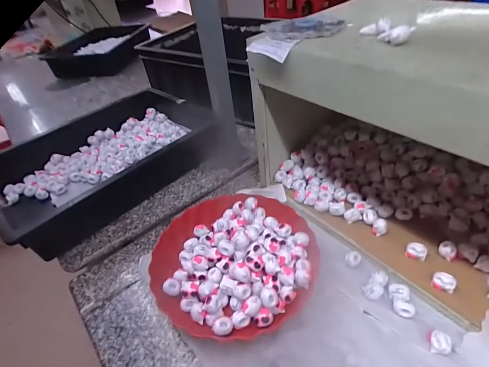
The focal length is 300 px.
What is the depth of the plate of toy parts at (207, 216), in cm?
45.6
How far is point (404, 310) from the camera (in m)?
0.380
